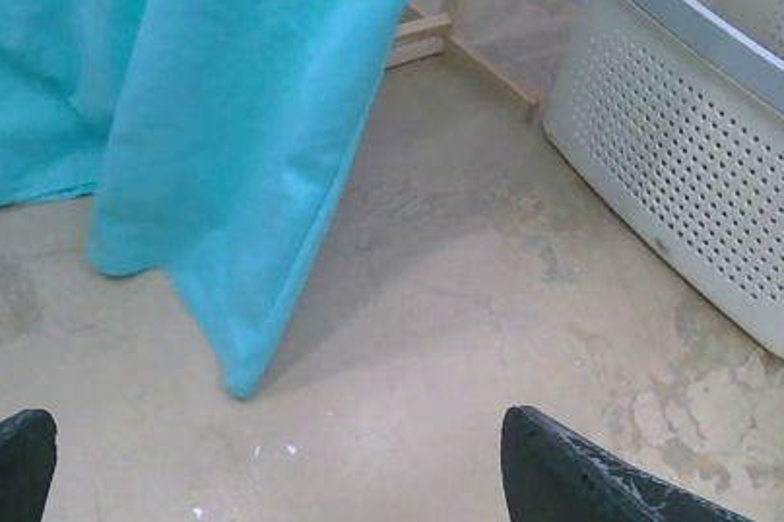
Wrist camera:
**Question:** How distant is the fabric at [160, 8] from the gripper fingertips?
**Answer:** about 35.3 centimetres

